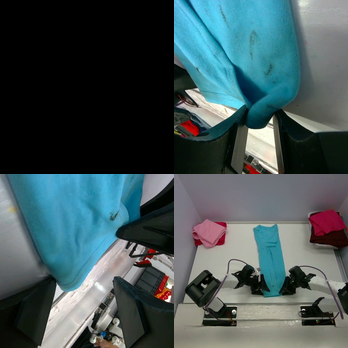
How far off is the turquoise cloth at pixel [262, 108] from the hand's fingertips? Roughly 0.026 meters.
